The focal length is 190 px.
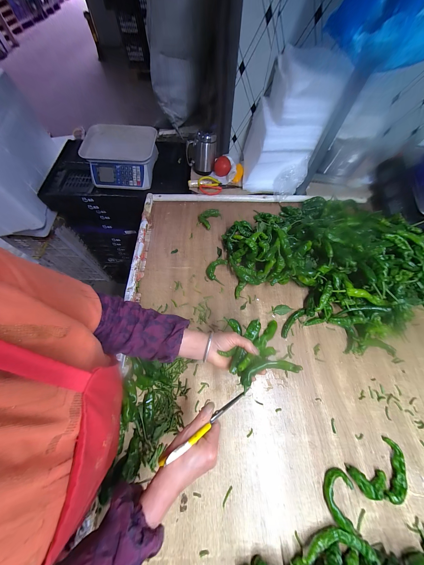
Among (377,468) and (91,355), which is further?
(377,468)

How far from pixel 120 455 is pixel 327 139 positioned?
1.030 metres

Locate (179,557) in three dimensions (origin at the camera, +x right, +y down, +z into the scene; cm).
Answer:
(-6.2, 51.4, 35.1)

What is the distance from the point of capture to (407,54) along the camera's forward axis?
0.387 meters

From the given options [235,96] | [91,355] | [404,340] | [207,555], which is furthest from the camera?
[235,96]

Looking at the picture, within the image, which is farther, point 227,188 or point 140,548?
point 227,188

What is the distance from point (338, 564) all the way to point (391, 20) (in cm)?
102.1

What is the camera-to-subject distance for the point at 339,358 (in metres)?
0.511

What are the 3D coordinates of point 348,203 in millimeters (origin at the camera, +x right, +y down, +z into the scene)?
(543, -317, 747)

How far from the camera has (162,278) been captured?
1.972 ft

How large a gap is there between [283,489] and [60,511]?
0.417 metres

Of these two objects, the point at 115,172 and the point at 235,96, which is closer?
the point at 235,96

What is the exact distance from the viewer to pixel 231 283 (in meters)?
0.599

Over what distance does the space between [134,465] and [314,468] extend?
1.285 ft

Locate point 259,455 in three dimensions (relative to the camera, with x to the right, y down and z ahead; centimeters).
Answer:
(10.5, 38.4, 41.5)

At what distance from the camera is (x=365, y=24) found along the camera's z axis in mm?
391

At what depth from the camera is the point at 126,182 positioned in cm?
79.1

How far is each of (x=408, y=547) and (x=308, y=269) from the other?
58.8 cm

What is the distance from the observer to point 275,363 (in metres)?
0.353

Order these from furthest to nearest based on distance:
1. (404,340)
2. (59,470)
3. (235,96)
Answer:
(235,96) → (404,340) → (59,470)

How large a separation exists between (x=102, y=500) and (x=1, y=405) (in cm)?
40.4

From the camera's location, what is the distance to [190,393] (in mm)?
465

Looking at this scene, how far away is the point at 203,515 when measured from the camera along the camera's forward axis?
374mm
